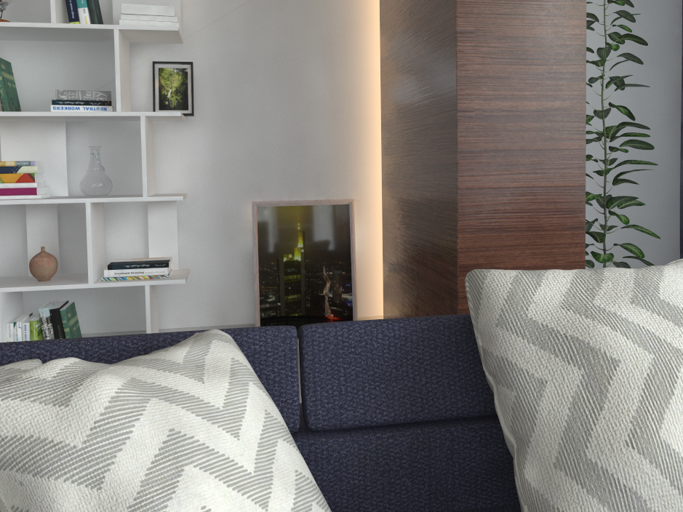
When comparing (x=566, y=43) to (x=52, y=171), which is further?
(x=52, y=171)

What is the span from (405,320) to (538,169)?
1213 millimetres

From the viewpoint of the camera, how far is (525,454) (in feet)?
2.96

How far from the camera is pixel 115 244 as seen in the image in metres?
3.02

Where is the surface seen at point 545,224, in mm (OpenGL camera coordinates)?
(681, 105, -2129)

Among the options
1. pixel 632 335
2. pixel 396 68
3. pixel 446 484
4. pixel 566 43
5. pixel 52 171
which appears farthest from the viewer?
pixel 52 171

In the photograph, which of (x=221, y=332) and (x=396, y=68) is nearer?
(x=221, y=332)

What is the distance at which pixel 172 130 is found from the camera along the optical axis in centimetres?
299

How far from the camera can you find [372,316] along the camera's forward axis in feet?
10.8

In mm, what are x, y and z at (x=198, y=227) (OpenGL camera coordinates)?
(-683, 138, -3076)

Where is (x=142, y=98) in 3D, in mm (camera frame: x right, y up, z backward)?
(-927, 731, -2951)

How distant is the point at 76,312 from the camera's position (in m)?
2.98

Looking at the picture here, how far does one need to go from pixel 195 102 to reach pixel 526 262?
1732 mm

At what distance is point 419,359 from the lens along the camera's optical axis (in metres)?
1.08

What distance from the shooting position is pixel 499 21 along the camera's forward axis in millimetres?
2008

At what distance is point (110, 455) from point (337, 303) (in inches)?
98.3

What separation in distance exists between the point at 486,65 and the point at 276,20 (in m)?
1.36

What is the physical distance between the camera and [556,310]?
0.98 meters

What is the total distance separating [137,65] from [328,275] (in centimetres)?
134

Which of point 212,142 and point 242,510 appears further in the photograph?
point 212,142

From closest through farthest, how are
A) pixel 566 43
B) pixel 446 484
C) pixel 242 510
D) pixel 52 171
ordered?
pixel 242 510 < pixel 446 484 < pixel 566 43 < pixel 52 171

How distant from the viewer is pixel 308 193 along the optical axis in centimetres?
315

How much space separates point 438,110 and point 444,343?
129 cm
